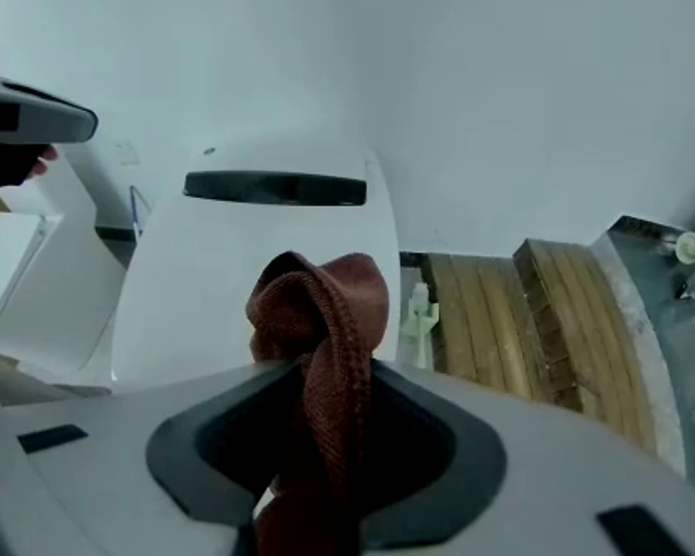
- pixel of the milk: Not in the image.
